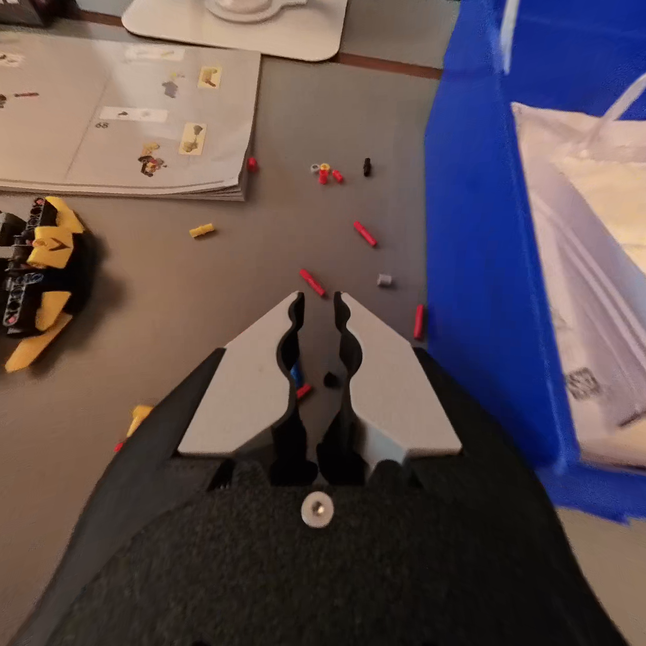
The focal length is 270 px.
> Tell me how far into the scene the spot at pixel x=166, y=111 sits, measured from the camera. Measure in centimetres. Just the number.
23.6
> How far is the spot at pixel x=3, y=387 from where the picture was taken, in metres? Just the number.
0.150
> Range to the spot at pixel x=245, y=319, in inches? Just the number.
6.9
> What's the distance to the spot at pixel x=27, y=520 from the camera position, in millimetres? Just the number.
130
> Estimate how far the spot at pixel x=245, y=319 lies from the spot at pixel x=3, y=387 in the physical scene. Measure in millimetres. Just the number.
135
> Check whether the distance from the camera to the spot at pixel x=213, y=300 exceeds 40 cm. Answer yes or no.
no
